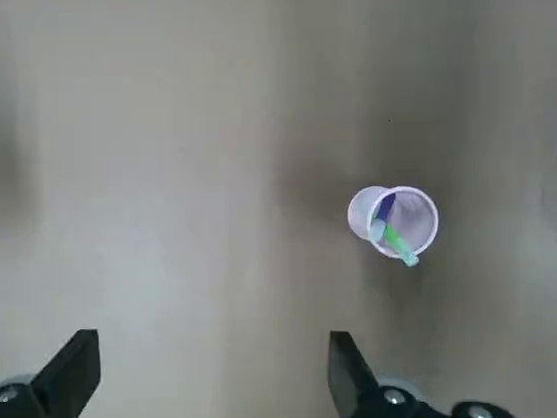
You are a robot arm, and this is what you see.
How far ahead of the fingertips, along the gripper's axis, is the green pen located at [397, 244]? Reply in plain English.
Projected onto the approach axis, the distance from the fingertips to the green pen located at [397, 244] comes to 33.3 cm.
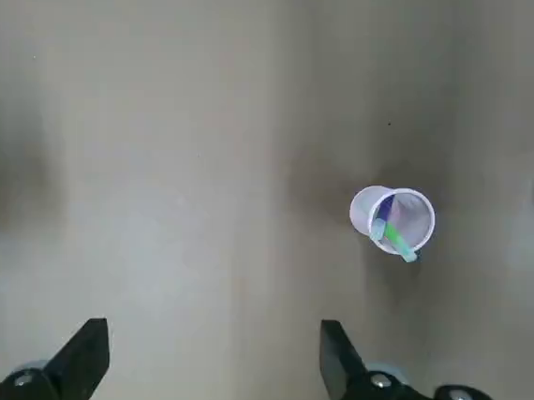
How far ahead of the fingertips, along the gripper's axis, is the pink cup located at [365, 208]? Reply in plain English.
Projected onto the approach axis, the distance from the fingertips to the pink cup located at [365, 208] comes to 36.3 cm.
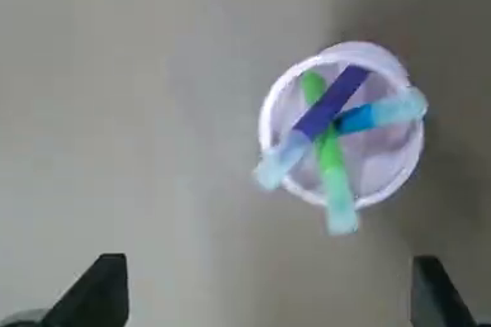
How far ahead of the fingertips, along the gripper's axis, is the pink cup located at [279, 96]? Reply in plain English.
Projected onto the approach axis, the distance from the fingertips to the pink cup located at [279, 96] comes to 12.9 cm.
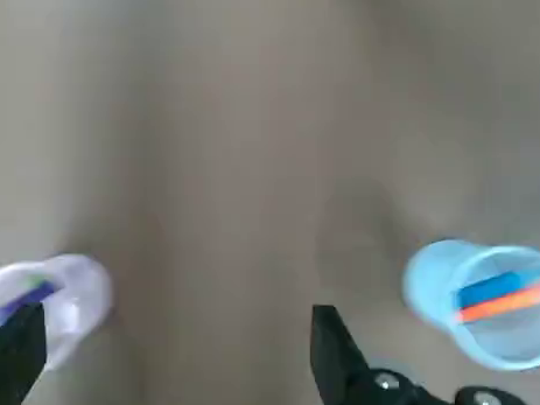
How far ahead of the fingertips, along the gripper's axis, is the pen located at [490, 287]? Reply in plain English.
Projected onto the approach axis, the distance from the fingertips to the pen located at [490, 287] comes to 23.1 cm.
